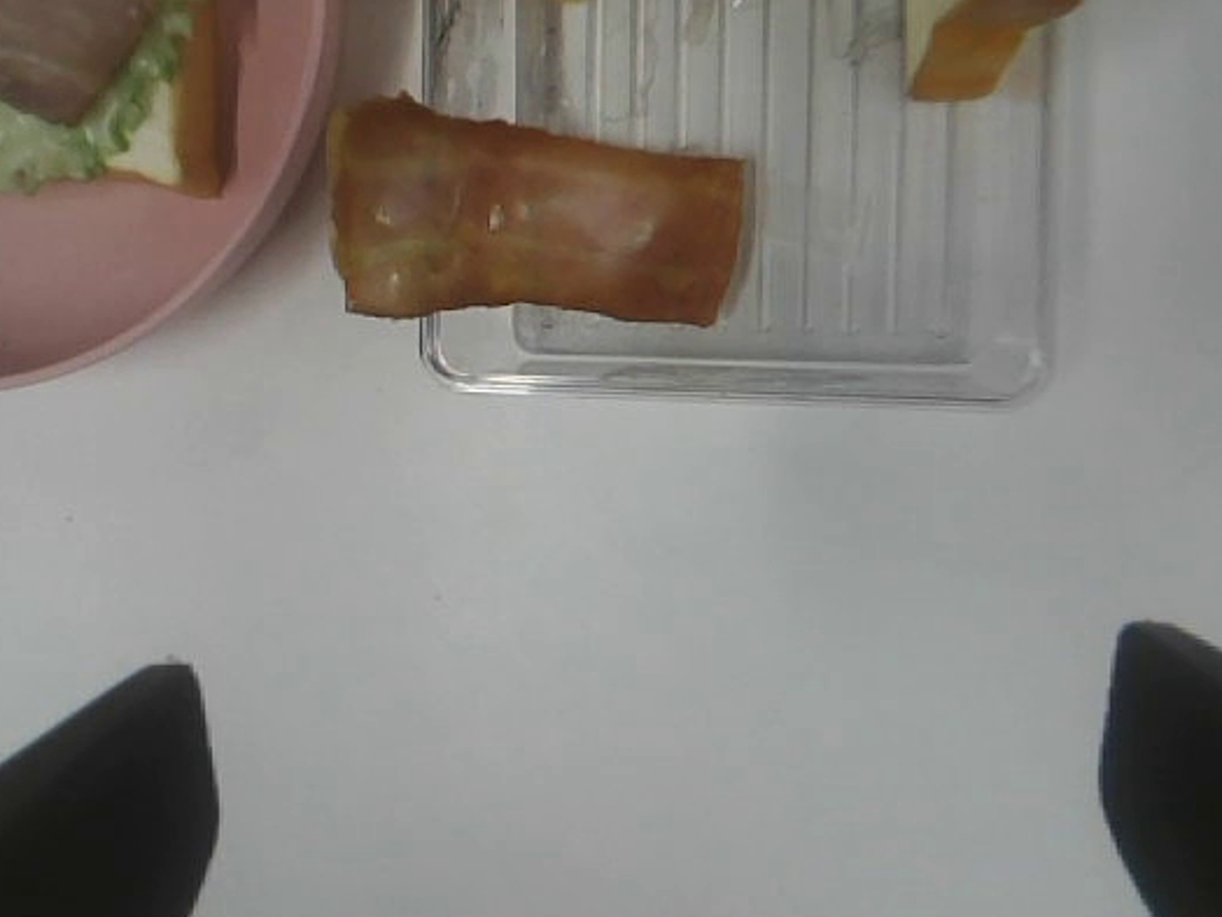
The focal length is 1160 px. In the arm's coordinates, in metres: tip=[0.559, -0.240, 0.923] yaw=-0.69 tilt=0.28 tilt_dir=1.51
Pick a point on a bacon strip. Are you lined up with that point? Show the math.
Bacon strip: pixel (458, 211)
Where the gripper would land: (739, 453)
Offset right in the picture ≈ -0.059 m
Offset up in the picture ≈ 0.058 m
Picture right, in the arm's axes = (cos(yaw), sin(yaw)) = (cos(-0.69), sin(-0.69)) = (0.771, -0.637)
Picture up, in the arm's axes = (-sin(yaw), cos(yaw)) = (0.637, 0.771)
Move = offset right × picture right + offset up × picture up = -0.059 × (0.771, -0.637) + 0.058 × (0.637, 0.771) = (-0.009, 0.082) m
Target = tip + move = (0.559, -0.240) + (-0.009, 0.082) = (0.550, -0.158) m
Distance to move = √((-0.009)² + 0.082²) = 0.082 m
Lined up (within 0.02 m)? 0.082 ≥ 0.02, so no
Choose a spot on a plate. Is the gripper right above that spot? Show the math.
Plate: pixel (12, 290)
Where the gripper would land: (739, 453)
Offset right in the picture ≈ -0.195 m
Offset up in the picture ≈ 0.039 m
Picture right, in the arm's axes = (cos(yaw), sin(yaw)) = (cos(-0.69), sin(-0.69)) = (0.771, -0.637)
Picture up, in the arm's axes = (-sin(yaw), cos(yaw)) = (0.637, 0.771)
Move = offset right × picture right + offset up × picture up = -0.195 × (0.771, -0.637) + 0.039 × (0.637, 0.771) = (-0.126, 0.154) m
Target = tip + move = (0.559, -0.240) + (-0.126, 0.154) = (0.433, -0.086) m
Distance to move = √((-0.126)² + 0.154²) = 0.199 m
Lined up (within 0.02 m)? 0.199 ≥ 0.02, so no
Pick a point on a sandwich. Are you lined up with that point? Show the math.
Sandwich: pixel (54, 29)
Where the gripper would land: (739, 453)
Offset right in the picture ≈ -0.168 m
Offset up in the picture ≈ 0.103 m
Picture right, in the arm's axes = (cos(yaw), sin(yaw)) = (cos(-0.69), sin(-0.69)) = (0.771, -0.637)
Picture up, in the arm's axes = (-sin(yaw), cos(yaw)) = (0.637, 0.771)
Move = offset right × picture right + offset up × picture up = -0.168 × (0.771, -0.637) + 0.103 × (0.637, 0.771) = (-0.064, 0.186) m
Target = tip + move = (0.559, -0.240) + (-0.064, 0.186) = (0.495, -0.054) m
Distance to move = √((-0.064)² + 0.186²) = 0.197 m
Lined up (within 0.02 m)? 0.197 ≥ 0.02, so no
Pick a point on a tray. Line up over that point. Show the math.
Tray: pixel (738, 29)
Where the gripper would land: (739, 453)
Offset right in the picture ≈ -0.003 m
Offset up in the picture ≈ 0.105 m
Picture right, in the arm's axes = (cos(yaw), sin(yaw)) = (cos(-0.69), sin(-0.69)) = (0.771, -0.637)
Picture up, in the arm's axes = (-sin(yaw), cos(yaw)) = (0.637, 0.771)
Move = offset right × picture right + offset up × picture up = -0.003 × (0.771, -0.637) + 0.105 × (0.637, 0.771) = (0.065, 0.083) m
Target = tip + move = (0.559, -0.240) + (0.065, 0.083) = (0.624, -0.157) m
Distance to move = √(0.065² + 0.083²) = 0.105 m
Lined up already (within 0.02 m)? 0.105 ≥ 0.02, so no
